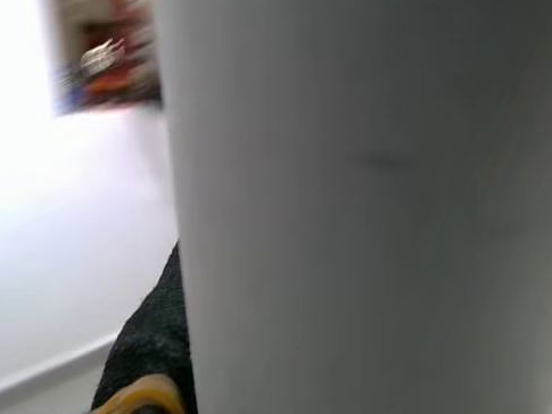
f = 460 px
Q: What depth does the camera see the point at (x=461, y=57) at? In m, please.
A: 0.045m
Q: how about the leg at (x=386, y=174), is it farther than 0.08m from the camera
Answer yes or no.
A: no
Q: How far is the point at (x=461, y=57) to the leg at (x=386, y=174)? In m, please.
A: 0.014m
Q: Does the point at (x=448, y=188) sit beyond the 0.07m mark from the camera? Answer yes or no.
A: no
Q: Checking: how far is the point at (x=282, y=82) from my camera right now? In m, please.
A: 0.049m
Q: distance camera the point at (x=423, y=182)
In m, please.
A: 0.049m
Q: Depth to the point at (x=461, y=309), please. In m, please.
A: 0.055m
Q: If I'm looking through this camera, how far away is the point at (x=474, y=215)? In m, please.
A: 0.050m
